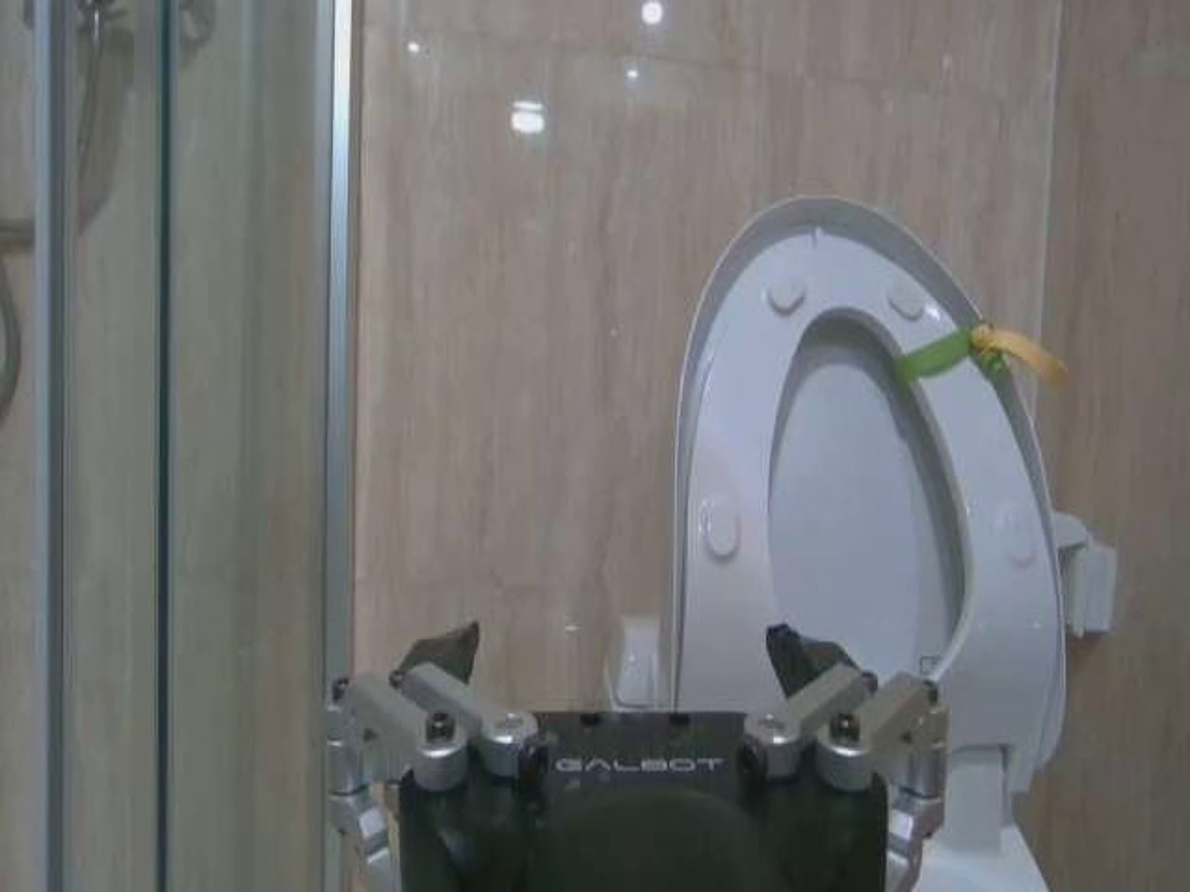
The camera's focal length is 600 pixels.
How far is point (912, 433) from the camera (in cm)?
65.2
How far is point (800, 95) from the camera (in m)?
0.916
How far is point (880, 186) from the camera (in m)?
0.936
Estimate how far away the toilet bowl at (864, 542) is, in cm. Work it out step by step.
Actual size: about 37.7 cm
Opposite edges: (675, 522), (1056, 563)
Size in the image = sqrt((1056 - 675)^2 + (563 - 522)^2) = 383 px
Depth = focal length * actual size / size in the image = 600 * 37.7 / 383 = 59.1 cm
